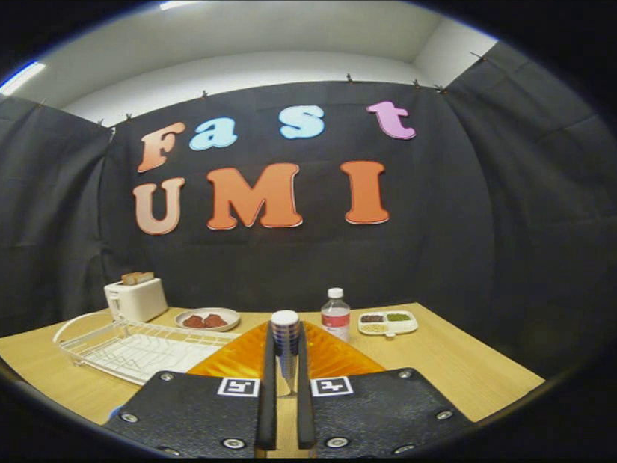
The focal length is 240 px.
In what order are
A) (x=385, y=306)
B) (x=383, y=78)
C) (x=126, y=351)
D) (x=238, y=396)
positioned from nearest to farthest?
(x=238, y=396), (x=126, y=351), (x=385, y=306), (x=383, y=78)

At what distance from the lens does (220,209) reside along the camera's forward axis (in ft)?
2.782

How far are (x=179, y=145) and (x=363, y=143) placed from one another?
0.767 metres

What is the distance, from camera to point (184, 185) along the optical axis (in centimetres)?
86.8

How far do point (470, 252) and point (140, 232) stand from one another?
1.349 m

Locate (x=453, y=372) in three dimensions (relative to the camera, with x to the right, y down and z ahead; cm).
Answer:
(29.9, 30.6, 33.8)

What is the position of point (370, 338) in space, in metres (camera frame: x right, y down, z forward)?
(0.164, 0.304, 0.549)

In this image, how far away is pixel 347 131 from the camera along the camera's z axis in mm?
869

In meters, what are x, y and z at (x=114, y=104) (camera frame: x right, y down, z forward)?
(-1.336, -1.088, 1.097)

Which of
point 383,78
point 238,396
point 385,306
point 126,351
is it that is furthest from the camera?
point 383,78

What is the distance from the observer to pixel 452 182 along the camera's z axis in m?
0.839

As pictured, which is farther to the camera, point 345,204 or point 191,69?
point 191,69

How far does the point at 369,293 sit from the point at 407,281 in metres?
0.149

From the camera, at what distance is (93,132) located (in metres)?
0.840

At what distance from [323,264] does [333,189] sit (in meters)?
0.297

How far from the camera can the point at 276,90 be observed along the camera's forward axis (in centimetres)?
90.3

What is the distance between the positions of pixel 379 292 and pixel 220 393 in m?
0.816

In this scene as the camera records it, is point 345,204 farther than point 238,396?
Yes

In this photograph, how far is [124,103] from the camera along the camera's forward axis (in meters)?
1.095

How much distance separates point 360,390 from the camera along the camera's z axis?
0.064 m

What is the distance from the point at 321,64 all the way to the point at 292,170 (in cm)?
89.3

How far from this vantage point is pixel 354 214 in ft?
2.729

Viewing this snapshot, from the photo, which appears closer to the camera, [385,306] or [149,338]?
[149,338]
